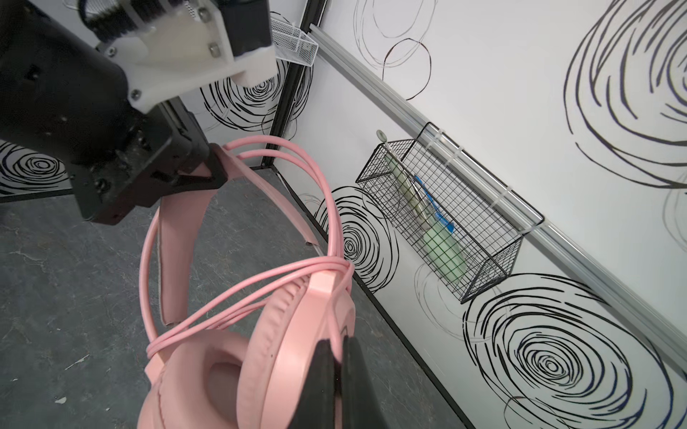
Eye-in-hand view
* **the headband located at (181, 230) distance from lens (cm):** 20.9
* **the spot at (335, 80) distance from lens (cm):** 67.7
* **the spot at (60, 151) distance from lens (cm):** 12.0
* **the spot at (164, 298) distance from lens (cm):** 19.8
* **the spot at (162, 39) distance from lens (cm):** 12.7
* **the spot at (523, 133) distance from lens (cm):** 42.0
